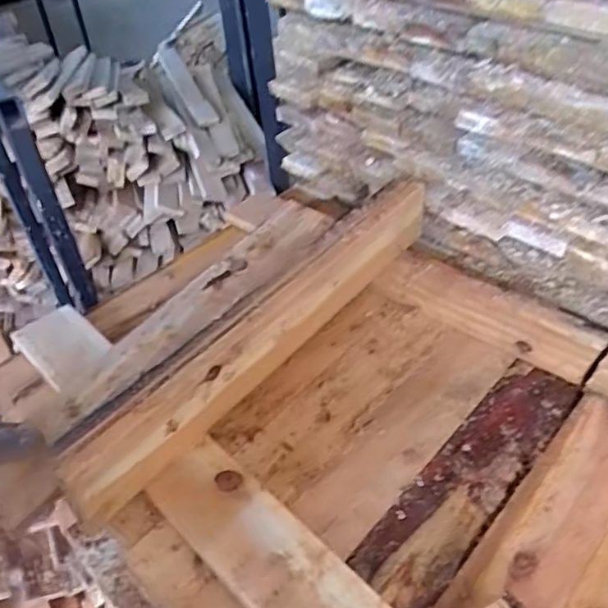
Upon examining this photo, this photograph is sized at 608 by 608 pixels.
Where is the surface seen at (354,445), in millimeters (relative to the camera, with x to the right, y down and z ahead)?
(46, 131, 541)

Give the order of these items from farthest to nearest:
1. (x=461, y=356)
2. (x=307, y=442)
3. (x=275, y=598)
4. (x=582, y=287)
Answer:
(x=582, y=287), (x=461, y=356), (x=307, y=442), (x=275, y=598)

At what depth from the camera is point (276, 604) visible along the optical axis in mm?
415

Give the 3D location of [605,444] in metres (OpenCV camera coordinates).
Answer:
(0.268, 0.125, 0.524)

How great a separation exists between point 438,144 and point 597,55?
0.20 m

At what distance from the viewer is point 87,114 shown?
1409mm

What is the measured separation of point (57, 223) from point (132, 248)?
64.0cm

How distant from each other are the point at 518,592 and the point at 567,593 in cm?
3.5

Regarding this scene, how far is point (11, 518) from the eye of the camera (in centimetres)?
47.1

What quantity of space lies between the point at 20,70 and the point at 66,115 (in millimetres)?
223

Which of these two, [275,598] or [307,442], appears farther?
[307,442]

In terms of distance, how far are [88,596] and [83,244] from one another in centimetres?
83.5

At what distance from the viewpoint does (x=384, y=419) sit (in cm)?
56.2

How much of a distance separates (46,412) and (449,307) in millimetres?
424

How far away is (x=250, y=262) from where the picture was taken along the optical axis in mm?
692

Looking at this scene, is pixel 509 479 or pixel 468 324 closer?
pixel 509 479

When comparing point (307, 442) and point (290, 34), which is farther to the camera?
point (290, 34)

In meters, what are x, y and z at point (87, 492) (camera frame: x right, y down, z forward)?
(-0.167, 0.145, 0.450)

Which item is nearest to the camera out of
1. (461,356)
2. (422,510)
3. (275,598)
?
(275,598)

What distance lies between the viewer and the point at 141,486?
1.650ft

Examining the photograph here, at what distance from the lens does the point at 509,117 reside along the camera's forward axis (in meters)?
0.60

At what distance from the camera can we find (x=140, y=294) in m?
0.73

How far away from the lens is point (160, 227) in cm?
150.8
